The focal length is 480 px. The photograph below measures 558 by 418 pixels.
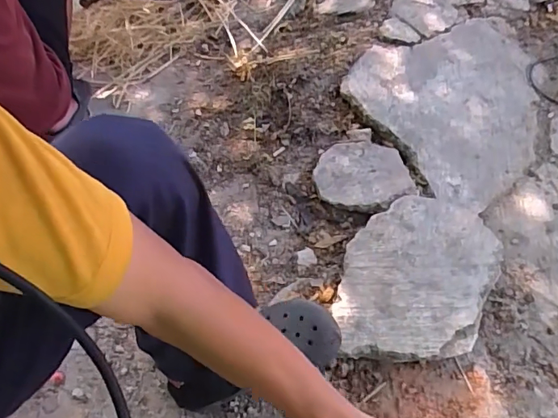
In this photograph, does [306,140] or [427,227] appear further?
[306,140]

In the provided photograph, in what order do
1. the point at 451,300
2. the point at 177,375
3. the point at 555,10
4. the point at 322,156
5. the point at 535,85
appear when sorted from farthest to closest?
the point at 555,10, the point at 535,85, the point at 322,156, the point at 451,300, the point at 177,375

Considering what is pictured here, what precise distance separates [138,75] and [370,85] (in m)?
0.708

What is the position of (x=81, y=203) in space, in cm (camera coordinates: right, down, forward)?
(-12.9, -0.3, 31.0)

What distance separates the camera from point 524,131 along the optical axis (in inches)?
45.18

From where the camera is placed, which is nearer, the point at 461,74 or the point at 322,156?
the point at 322,156

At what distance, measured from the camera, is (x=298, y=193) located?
1051mm

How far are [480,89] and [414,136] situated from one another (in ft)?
0.831

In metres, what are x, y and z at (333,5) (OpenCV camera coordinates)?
(0.162, -0.613, 1.463)

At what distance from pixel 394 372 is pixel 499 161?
1.791 ft

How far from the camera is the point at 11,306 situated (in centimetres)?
45.1

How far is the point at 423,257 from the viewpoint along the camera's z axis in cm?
88.5

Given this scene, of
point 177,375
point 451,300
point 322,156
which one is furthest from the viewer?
point 322,156

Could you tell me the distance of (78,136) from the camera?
38.9 centimetres

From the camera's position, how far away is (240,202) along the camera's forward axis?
1.061 metres

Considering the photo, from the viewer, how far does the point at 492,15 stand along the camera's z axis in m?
1.392

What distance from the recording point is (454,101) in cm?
117.9

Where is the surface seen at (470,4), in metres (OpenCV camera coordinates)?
(0.540, -0.579, 1.396)

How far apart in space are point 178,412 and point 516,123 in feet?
3.186

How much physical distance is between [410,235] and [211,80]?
0.762 metres

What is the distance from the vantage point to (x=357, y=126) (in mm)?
1138

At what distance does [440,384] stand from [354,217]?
35.0 cm

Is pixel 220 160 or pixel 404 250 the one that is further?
pixel 220 160
